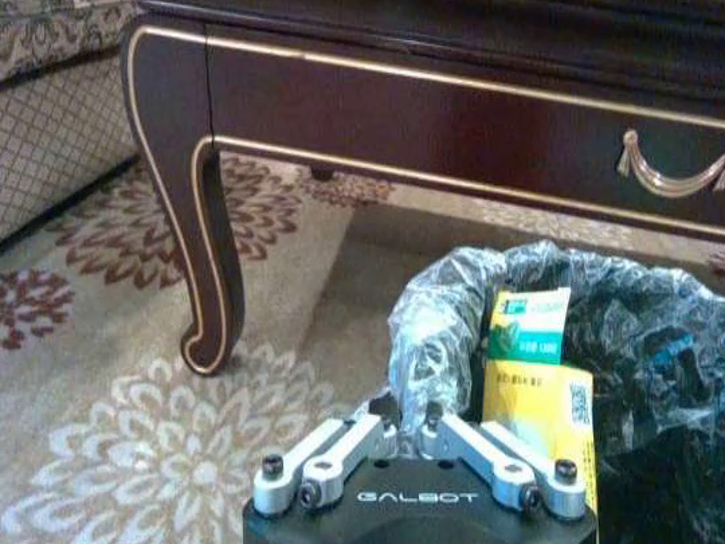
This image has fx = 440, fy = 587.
[INFO] depth to pixel x=226, y=27 (cm): 55.1
[INFO] viewer distance to pixel x=591, y=289 (cm): 26.8
[INFO] pixel x=592, y=285 depth (cm): 26.7
[INFO] distance from pixel x=226, y=27 to pixel x=529, y=489 (cm): 55.1
[INFO] point-to-point distance pixel x=121, y=403–pixel x=187, y=176 (cm): 28.5
